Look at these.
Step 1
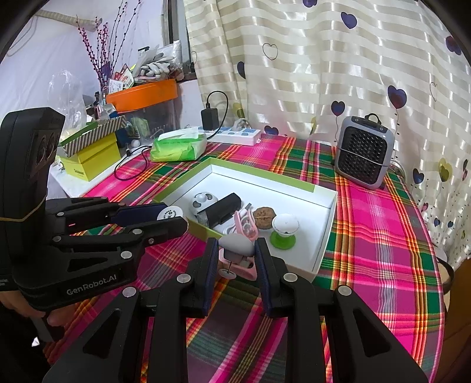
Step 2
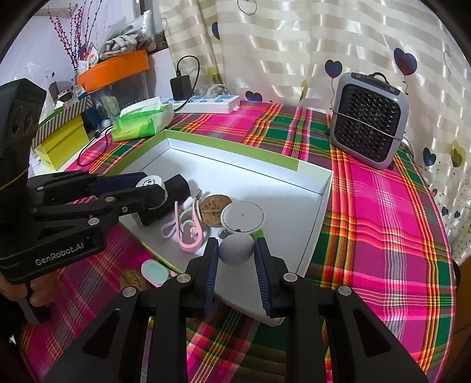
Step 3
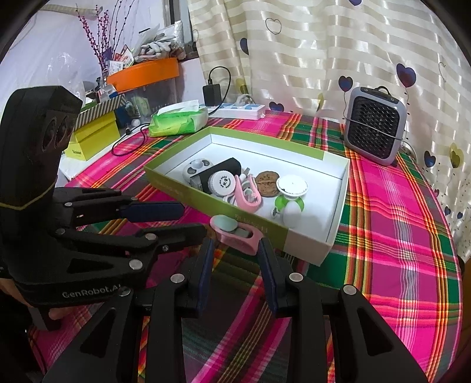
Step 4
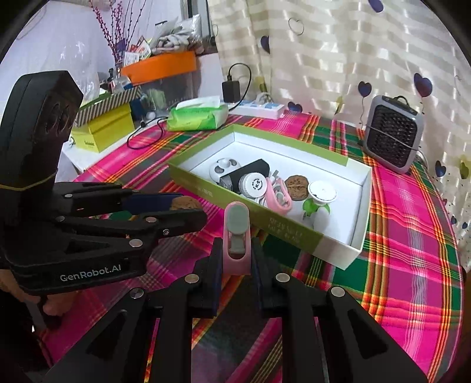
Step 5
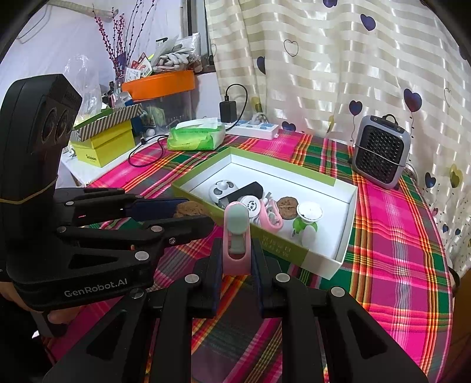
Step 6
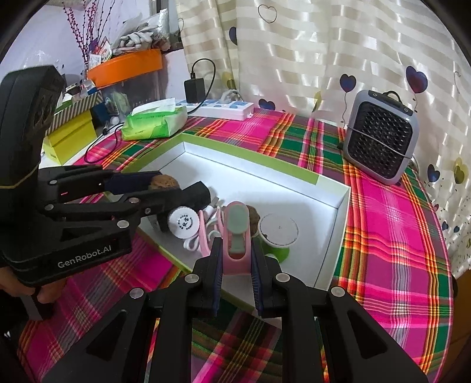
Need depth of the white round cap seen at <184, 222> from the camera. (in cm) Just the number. 15
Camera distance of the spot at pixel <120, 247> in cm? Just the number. 8
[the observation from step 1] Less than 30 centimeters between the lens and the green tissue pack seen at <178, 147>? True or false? false
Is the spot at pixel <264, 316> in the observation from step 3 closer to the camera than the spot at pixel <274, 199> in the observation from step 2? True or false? true
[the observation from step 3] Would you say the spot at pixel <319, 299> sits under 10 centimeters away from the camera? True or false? true
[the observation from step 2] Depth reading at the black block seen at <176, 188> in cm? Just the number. 17
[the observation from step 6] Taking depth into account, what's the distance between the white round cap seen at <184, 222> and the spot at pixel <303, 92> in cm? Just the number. 41
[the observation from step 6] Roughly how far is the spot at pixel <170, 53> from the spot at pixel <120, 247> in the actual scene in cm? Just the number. 63
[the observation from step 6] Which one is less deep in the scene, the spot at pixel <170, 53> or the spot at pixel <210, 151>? spot at pixel <210, 151>
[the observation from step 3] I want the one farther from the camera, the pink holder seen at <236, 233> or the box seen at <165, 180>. box
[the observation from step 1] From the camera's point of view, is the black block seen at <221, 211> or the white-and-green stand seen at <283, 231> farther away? black block
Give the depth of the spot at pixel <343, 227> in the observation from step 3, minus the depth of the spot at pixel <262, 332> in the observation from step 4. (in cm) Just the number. 6
